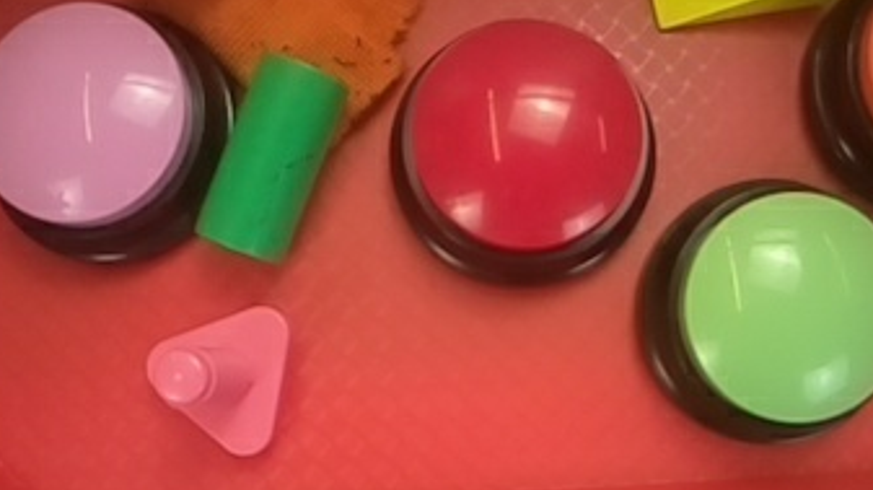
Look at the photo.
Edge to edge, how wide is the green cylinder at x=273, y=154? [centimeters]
2.9 cm

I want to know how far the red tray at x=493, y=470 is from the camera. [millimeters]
294 mm

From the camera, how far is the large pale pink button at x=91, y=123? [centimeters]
26.0 cm

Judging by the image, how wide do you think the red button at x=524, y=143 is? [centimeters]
8.2 cm

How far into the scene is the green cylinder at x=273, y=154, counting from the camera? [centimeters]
26.4 cm

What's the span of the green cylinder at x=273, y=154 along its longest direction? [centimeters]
6.3 cm

